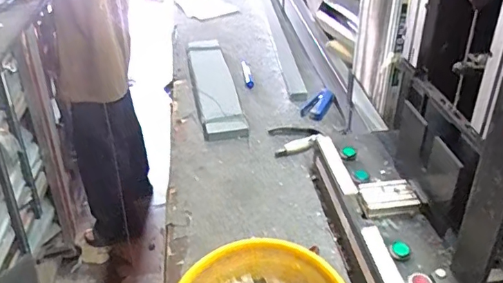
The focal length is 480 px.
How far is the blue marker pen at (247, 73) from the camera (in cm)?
131.1
